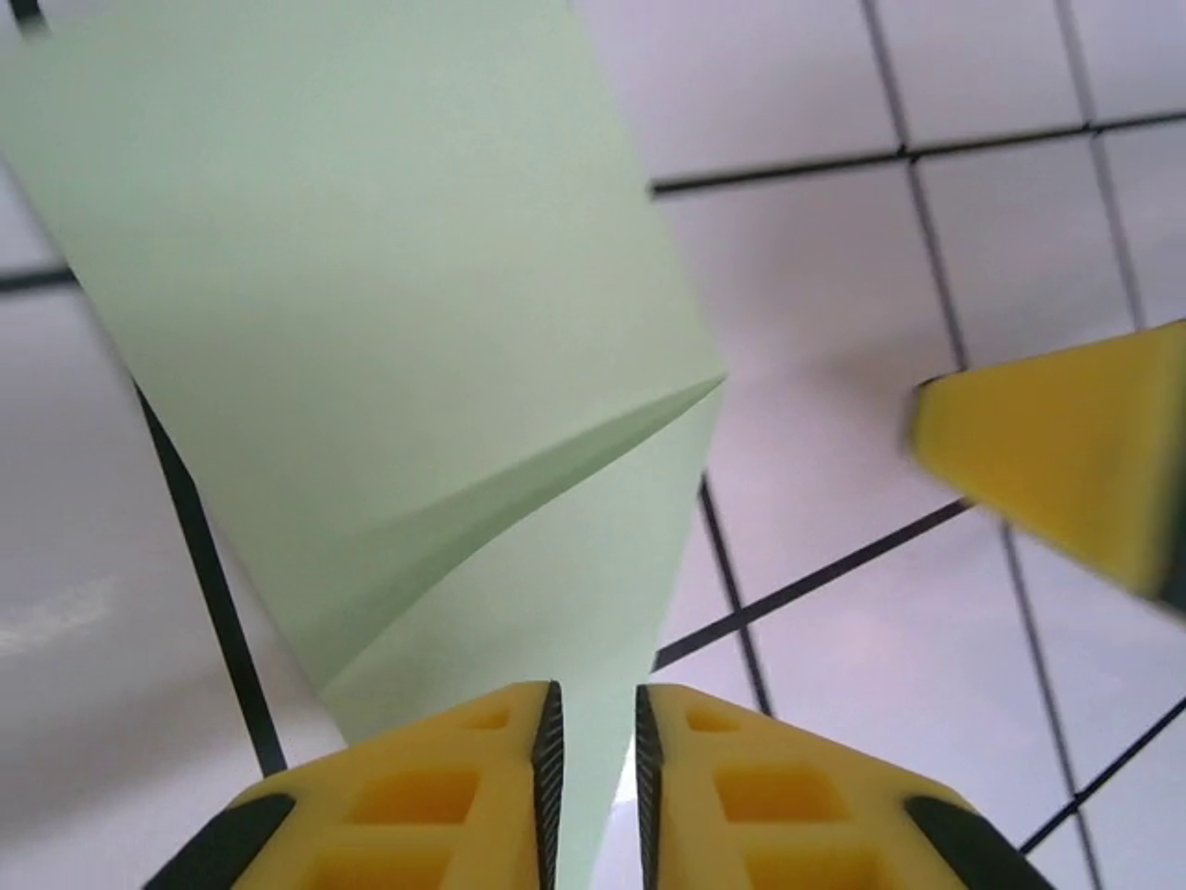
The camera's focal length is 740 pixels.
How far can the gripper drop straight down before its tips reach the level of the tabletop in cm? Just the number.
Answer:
5.3
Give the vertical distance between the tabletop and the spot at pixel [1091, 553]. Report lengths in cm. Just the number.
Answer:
8.2
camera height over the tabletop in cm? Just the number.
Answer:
13.8
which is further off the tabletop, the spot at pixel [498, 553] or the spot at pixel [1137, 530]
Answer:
spot at pixel [1137, 530]
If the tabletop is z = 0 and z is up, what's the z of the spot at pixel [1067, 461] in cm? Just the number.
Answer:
7.9
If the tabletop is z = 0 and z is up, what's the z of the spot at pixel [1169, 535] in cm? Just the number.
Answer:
9.1
